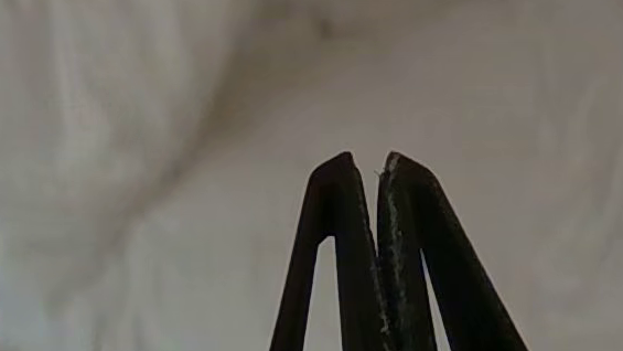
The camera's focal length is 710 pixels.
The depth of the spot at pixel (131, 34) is 55.8 centimeters.
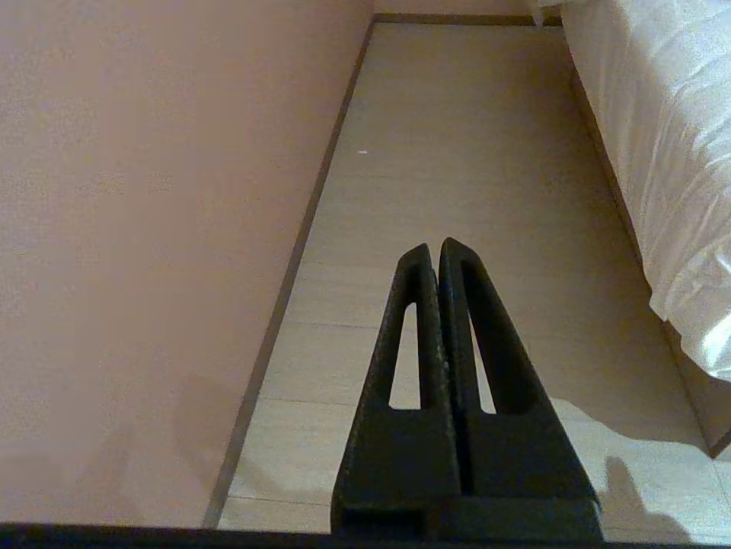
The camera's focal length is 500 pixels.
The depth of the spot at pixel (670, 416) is 90.7 centimeters.
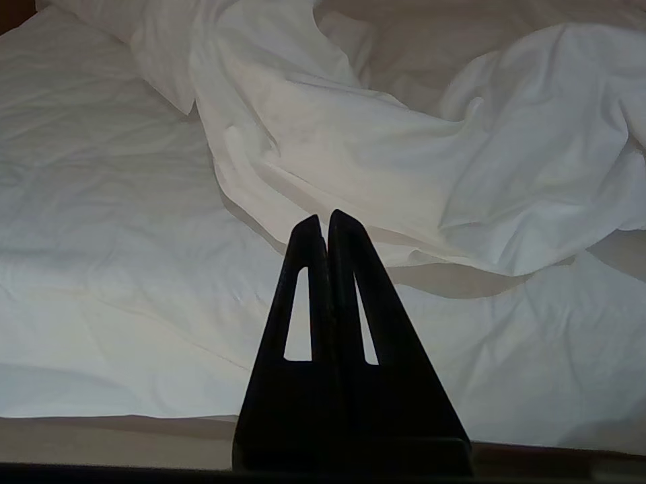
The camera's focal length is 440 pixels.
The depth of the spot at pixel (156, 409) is 54.9 centimeters.
